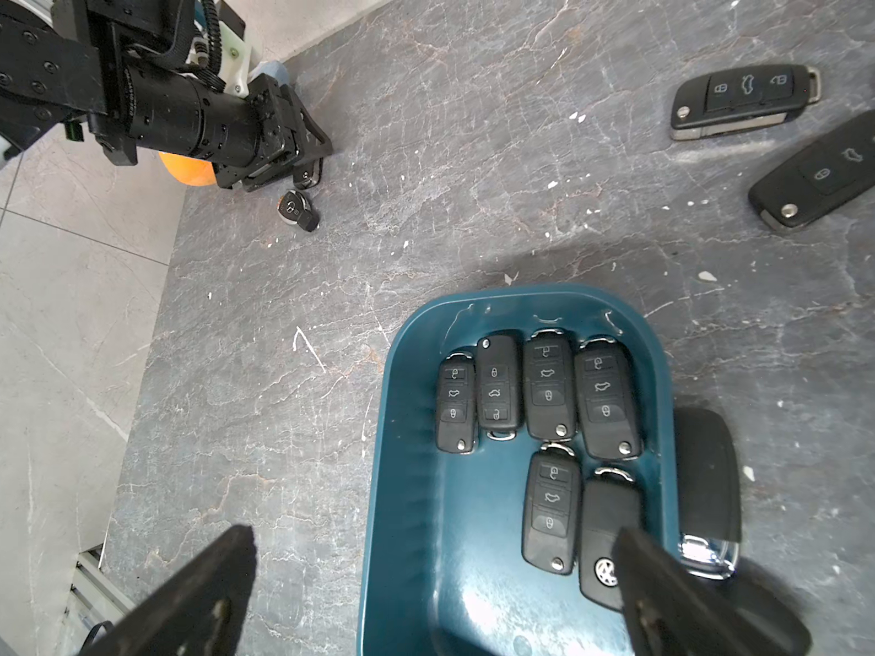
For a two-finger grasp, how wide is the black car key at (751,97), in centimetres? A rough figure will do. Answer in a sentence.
The width of the black car key at (751,97) is 3 cm.
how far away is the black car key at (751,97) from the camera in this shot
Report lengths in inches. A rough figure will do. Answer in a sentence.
The range from the camera to the black car key at (751,97) is 8 in.
